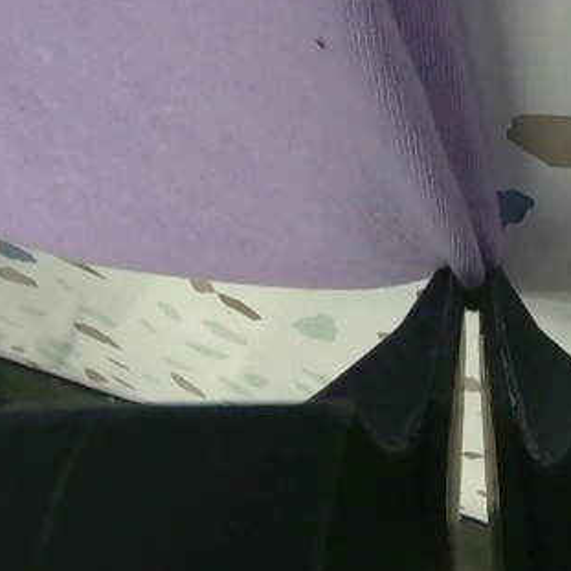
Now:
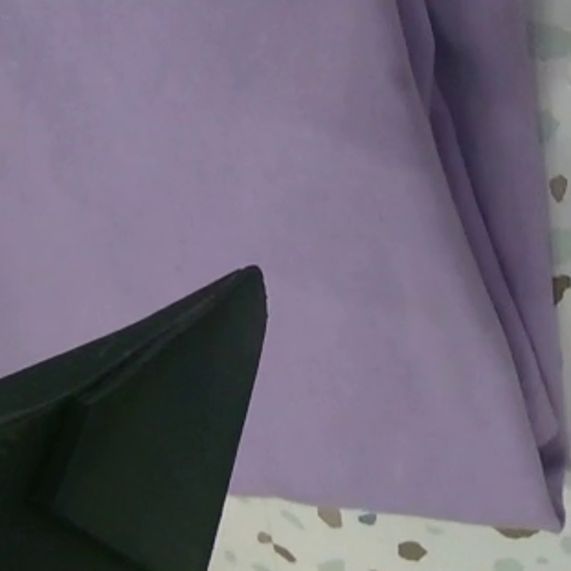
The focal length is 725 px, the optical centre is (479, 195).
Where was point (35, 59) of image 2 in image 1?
out of view
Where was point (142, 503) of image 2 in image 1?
on the gripper
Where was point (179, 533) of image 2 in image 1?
on the gripper
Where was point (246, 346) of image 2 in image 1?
on the gripper
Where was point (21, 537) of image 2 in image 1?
on the gripper
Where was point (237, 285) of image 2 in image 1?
on the gripper
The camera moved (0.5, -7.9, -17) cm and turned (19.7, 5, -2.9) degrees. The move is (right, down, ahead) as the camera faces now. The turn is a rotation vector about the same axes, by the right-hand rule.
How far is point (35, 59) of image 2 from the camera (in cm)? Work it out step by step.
Same point in image 1: out of view, so can't triangulate
Estimated depth ≈ 20.3 cm
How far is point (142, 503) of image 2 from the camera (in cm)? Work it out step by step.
Same point in image 1: it moves with the camera, so can't triangulate
Estimated depth ≈ 9.4 cm
